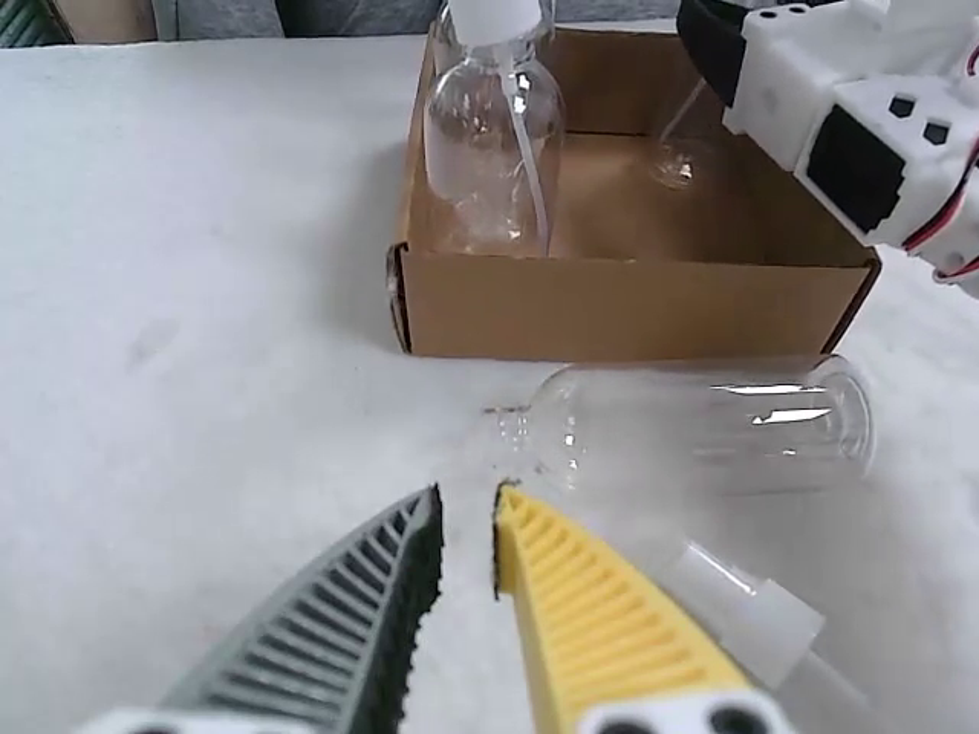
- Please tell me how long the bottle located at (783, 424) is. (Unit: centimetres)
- 12.0 centimetres
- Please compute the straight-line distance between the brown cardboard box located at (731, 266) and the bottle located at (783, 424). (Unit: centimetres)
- 5.7 centimetres
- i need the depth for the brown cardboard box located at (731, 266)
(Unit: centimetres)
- 20.5 centimetres
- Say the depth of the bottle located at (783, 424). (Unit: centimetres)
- 22.5 centimetres
